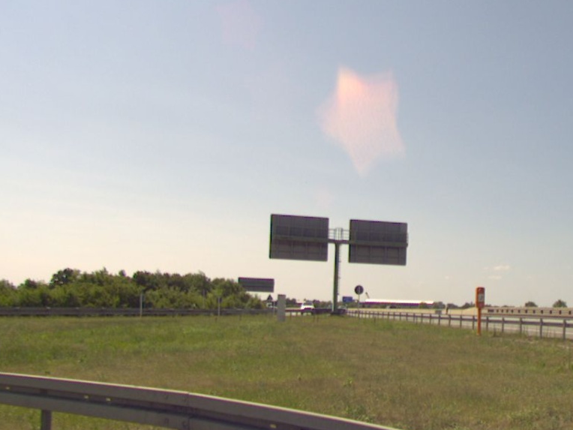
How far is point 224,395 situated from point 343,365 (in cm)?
521

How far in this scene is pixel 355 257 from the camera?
74.5 metres

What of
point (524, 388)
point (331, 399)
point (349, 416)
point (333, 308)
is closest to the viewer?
point (349, 416)

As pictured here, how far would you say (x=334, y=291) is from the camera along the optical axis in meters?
72.8

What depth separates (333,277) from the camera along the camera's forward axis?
7288 centimetres

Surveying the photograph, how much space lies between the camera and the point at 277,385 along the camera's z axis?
12897 millimetres

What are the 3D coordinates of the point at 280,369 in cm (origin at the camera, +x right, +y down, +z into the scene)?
(-13, 314, 1558)

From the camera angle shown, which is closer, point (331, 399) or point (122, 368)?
point (331, 399)

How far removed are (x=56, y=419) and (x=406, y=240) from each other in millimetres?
66251

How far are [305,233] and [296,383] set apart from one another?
60.9 metres

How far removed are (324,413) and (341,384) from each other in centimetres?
354

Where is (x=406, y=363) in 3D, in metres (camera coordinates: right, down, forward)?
(2.83, 3.37, 17.22)

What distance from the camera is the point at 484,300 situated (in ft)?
96.0

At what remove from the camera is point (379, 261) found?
245ft

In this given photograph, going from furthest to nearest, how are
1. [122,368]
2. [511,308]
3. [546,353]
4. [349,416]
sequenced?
[511,308]
[546,353]
[122,368]
[349,416]

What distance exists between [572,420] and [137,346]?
17.0 meters

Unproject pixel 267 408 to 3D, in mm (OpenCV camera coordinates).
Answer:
(-243, 2453, 9685)

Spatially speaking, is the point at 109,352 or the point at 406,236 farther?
the point at 406,236

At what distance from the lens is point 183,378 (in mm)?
14737

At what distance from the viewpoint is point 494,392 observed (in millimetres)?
10848

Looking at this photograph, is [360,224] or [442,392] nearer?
[442,392]

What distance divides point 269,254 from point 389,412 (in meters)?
63.9

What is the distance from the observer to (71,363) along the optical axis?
19.1 meters
